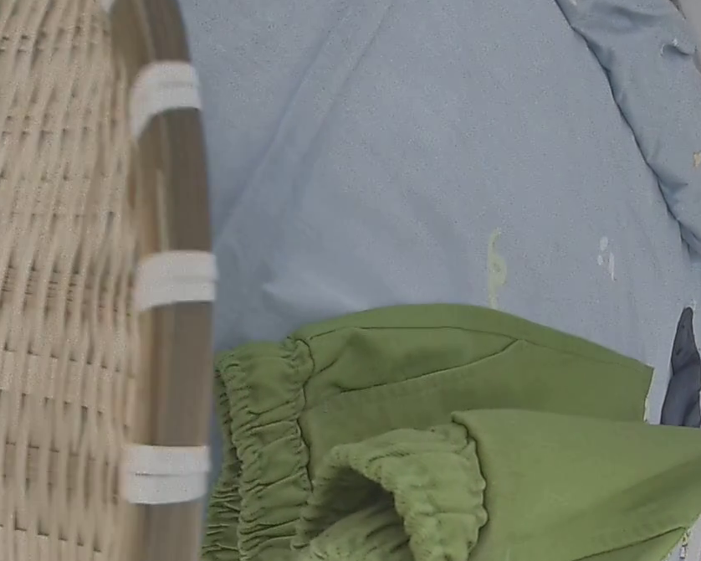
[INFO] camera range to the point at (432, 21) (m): 0.239
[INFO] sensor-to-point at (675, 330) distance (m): 0.570
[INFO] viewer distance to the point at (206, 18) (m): 0.155
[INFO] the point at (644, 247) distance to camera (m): 0.476
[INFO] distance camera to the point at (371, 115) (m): 0.203
